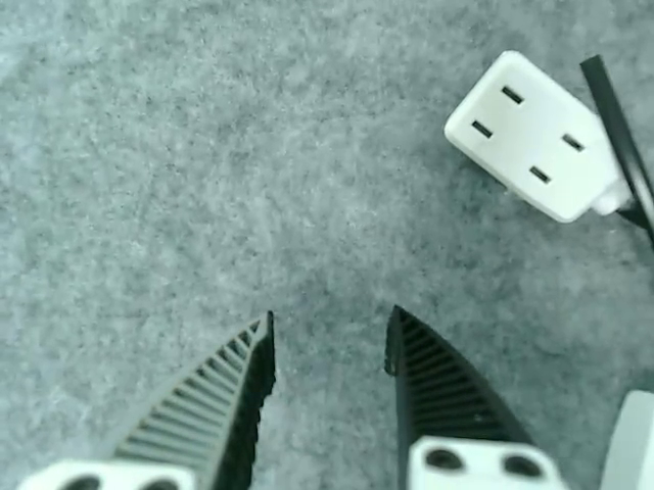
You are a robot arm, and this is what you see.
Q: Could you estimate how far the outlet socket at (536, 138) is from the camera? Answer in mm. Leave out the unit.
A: 132
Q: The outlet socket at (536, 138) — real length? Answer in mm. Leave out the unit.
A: 58
